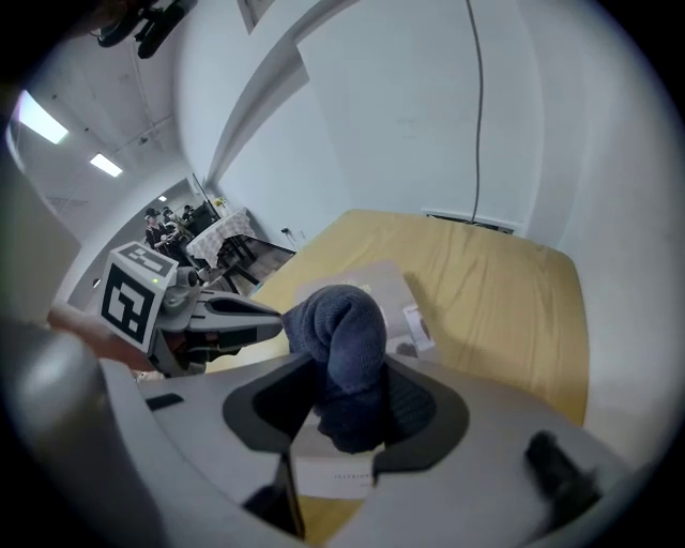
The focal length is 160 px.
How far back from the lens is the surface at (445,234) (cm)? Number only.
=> 31.8
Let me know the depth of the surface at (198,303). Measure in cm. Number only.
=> 14.5
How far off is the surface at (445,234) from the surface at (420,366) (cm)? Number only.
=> 33.1
